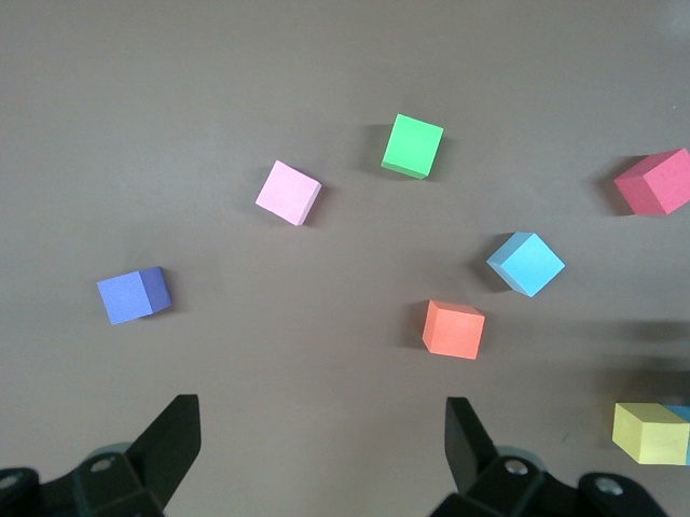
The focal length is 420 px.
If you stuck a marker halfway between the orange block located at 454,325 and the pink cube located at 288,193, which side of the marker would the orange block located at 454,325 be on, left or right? right
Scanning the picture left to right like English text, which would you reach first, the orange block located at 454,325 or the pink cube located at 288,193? the pink cube
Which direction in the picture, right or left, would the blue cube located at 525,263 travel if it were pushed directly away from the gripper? right
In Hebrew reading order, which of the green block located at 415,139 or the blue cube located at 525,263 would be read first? the blue cube
